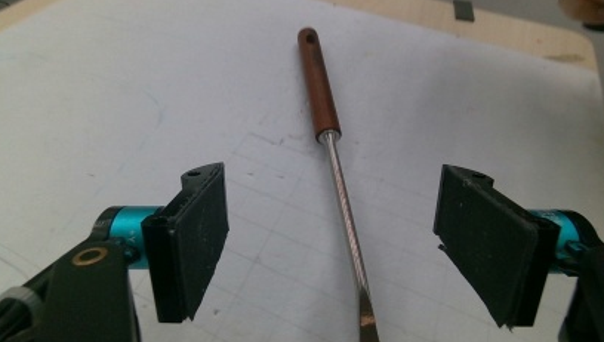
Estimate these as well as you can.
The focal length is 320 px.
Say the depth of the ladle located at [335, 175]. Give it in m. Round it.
Somewhere near 0.19 metres.
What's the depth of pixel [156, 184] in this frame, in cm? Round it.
Around 20 centimetres.
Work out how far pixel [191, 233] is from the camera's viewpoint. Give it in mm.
The depth is 77 millimetres.
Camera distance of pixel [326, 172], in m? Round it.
It's about 0.21 metres away.
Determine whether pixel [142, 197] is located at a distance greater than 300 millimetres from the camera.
No.
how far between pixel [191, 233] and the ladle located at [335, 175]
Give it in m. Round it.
About 0.13 metres apart.
